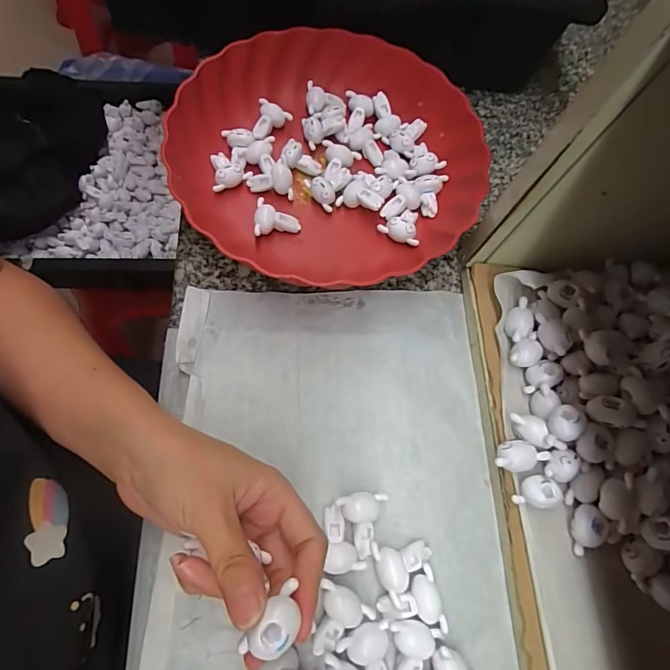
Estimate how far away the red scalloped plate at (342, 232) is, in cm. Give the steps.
Opposite edges: (161, 159), (489, 159)
True size ≈ 26.3 cm
Size in pixels = 489 − 161 = 328 px
Focal length ≈ 420 px
Depth = focal length × true size ÷ size in pixels = 420 × 26.3 ÷ 328 = 33.7 cm
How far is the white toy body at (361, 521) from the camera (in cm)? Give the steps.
Opposite edges: (361, 491), (361, 559)
True size ≈ 4.1 cm
Size in pixels = 559 − 491 = 68 px
Depth = focal length × true size ÷ size in pixels = 420 × 4.1 ÷ 68 = 25.3 cm
